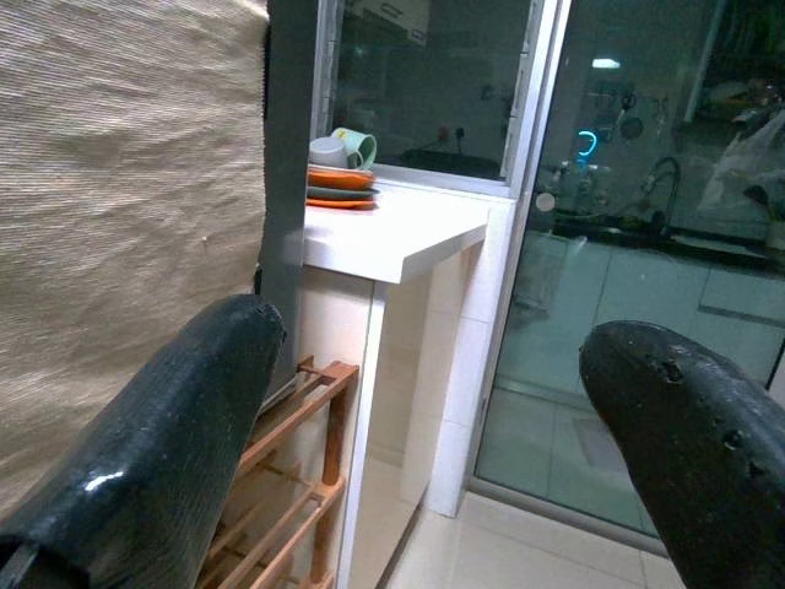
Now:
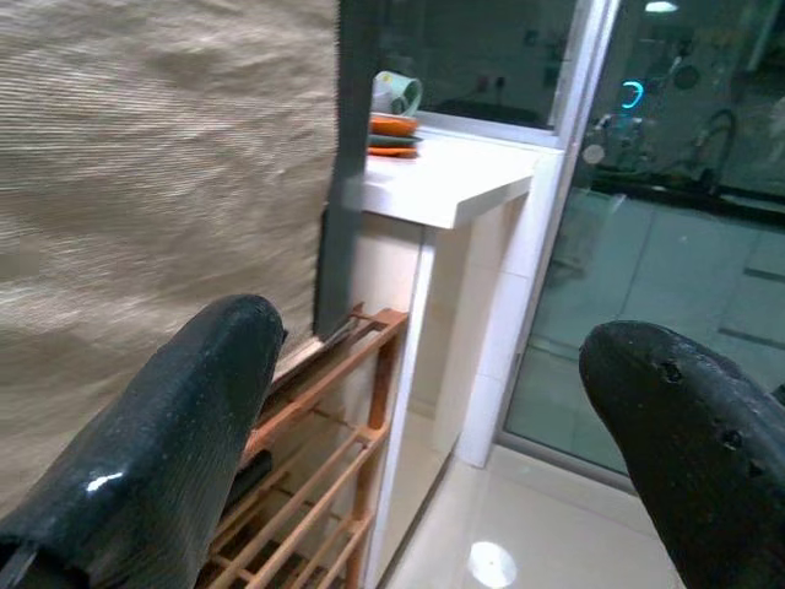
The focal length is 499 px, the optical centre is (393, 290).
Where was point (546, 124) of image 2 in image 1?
[498, 175]
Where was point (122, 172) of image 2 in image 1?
[20, 251]
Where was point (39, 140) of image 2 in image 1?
out of view
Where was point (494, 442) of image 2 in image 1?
[465, 489]
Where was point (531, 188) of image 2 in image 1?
[486, 236]
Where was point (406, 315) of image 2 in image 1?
[356, 368]
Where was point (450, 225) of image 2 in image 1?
[397, 279]
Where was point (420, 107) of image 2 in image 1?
[376, 160]
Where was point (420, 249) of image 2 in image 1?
[369, 302]
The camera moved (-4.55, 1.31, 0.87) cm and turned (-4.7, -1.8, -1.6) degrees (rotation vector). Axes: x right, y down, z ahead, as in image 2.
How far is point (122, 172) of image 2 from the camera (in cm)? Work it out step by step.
Same point in image 1: (20, 251)
Lens distortion: small
Without the rotation = (20, 251) rotated by (4.7, 1.8, 1.6) degrees = (42, 201)
Shift in x = 42 − 122 = -80 px
Pixels from centre = 42 − 393 = -351 px
Depth = (focal length × move right − pixels from centre × move ahead) / shift = (499 × (-4.55) − (-351) × 0.87) / (-80) = (-2270.45 − (-305.37)) / (-80) = -1965.08 / (-80) = 24.6 cm
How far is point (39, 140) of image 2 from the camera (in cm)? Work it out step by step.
Same point in image 1: out of view, so can't triangulate
Estimated depth ≈ 21.0 cm
